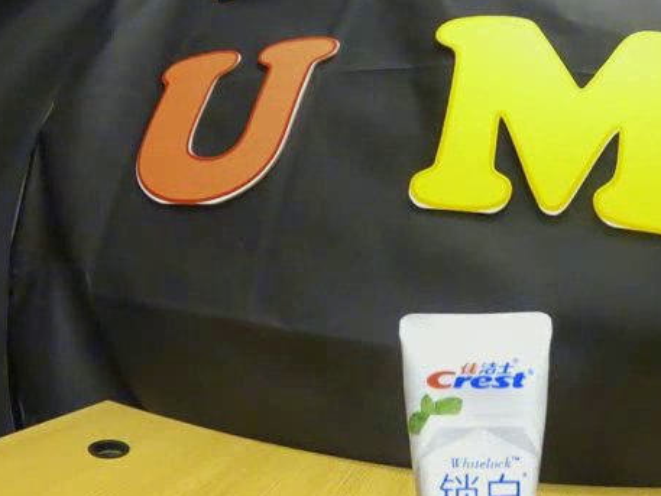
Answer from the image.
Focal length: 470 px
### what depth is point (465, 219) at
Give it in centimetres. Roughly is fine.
about 46cm

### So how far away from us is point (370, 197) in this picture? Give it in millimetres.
about 513mm

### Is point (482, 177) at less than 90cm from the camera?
yes

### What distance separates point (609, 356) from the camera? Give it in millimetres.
about 376mm

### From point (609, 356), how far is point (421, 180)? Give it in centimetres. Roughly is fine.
about 29cm

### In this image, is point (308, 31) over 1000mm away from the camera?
no

